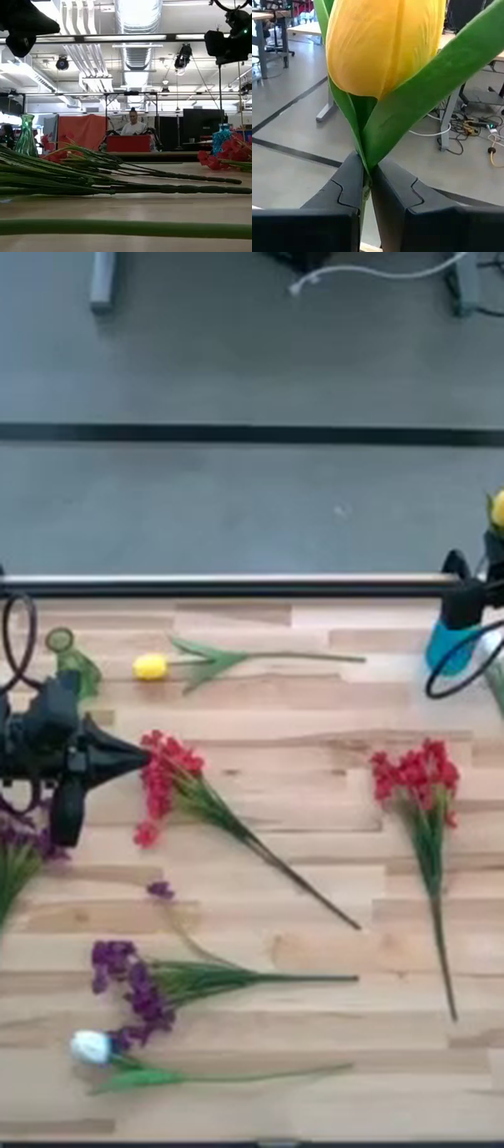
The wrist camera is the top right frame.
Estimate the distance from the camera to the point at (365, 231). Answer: 1.4 m.
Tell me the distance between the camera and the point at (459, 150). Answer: About 2.2 m from the camera.
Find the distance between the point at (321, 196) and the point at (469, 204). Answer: I get 1.8 m.
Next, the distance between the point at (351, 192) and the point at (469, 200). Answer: I'd say 1.8 m.
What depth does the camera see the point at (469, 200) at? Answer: Roughly 1.6 m.
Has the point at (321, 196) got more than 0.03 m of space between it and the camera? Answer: yes
